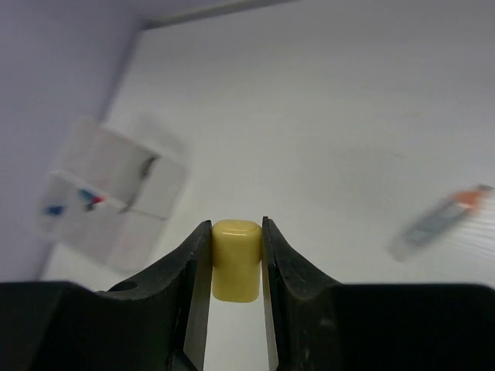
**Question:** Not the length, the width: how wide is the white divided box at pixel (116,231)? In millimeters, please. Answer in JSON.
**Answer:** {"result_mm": 183}

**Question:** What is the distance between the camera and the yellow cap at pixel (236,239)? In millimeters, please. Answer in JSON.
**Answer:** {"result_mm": 137}

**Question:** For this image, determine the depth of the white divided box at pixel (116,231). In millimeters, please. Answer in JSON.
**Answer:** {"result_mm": 464}

